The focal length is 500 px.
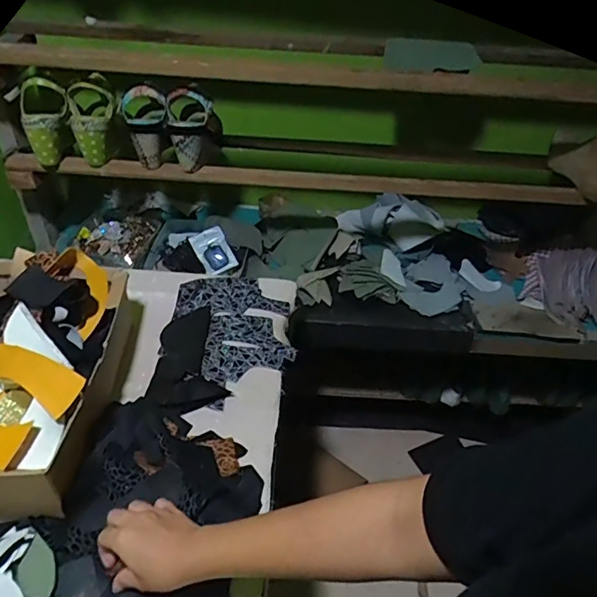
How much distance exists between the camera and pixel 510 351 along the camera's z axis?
1.005m

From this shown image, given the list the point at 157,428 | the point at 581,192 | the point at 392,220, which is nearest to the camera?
the point at 157,428

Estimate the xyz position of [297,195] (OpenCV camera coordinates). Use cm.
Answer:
(-0.3, -24.2, 117.5)

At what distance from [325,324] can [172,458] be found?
458 mm

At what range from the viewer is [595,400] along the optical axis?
126.1cm

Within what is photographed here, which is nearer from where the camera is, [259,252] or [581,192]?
[581,192]

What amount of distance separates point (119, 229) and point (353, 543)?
82.1cm

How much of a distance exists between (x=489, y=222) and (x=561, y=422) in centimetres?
60.1

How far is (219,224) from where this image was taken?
1.037 m

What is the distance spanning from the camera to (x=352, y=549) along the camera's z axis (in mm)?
382

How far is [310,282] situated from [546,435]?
865 millimetres

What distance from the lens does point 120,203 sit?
1185mm

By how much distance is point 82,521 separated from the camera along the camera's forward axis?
0.540 metres

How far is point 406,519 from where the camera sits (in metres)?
0.359

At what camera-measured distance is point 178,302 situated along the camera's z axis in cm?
79.8

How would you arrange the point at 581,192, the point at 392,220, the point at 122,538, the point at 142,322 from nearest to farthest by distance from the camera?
the point at 122,538 → the point at 142,322 → the point at 581,192 → the point at 392,220

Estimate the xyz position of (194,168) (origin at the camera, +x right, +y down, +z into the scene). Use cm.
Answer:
(-18.5, -23.1, 88.3)

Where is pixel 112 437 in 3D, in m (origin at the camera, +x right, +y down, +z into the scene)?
(-0.224, 0.168, 0.601)

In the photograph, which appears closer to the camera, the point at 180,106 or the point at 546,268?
the point at 180,106

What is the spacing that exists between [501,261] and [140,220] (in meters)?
0.806

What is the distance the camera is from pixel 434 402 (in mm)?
1361

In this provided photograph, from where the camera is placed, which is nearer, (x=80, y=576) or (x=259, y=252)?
(x=80, y=576)

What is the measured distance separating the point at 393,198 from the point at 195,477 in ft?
2.453
